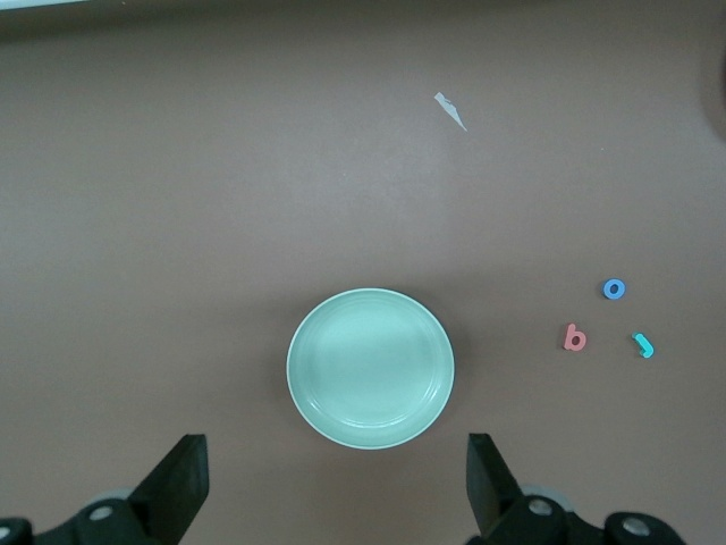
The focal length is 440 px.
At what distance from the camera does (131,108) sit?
0.509 m

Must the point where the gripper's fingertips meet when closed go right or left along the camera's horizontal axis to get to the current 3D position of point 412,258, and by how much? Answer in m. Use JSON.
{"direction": "right", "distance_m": 0.065}

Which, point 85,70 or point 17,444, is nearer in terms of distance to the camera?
point 85,70

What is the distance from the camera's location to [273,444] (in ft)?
1.829

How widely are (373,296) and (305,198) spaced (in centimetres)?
14.2

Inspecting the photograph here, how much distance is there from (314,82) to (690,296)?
519 mm

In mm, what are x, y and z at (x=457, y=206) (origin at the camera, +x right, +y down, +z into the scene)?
(108, -85, 521)

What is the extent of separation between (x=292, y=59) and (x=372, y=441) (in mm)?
460

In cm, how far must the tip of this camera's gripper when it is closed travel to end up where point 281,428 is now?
42.3

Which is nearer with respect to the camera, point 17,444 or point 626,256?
point 626,256

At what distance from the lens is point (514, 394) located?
1.797 ft

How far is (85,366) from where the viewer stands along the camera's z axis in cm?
54.7

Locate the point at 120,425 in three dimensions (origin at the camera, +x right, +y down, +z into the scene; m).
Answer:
(-0.313, 0.188, 0.556)

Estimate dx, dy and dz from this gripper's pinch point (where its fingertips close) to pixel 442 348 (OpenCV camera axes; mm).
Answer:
(101, 21, 358)

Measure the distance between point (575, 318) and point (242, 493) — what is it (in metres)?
0.477

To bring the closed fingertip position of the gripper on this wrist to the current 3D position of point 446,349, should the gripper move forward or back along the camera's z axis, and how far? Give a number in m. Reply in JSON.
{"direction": "forward", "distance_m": 0.354}

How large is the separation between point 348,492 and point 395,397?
0.468ft

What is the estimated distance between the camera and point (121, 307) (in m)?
0.538

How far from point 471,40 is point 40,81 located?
0.500 m

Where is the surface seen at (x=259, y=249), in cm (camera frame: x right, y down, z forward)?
(-12.9, -3.4, 52.8)

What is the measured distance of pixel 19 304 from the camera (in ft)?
1.766

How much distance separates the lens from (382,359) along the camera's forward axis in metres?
0.538

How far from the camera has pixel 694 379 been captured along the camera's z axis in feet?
1.786

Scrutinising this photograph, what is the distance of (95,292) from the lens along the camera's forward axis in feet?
1.757

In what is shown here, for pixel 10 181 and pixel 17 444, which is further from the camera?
pixel 17 444
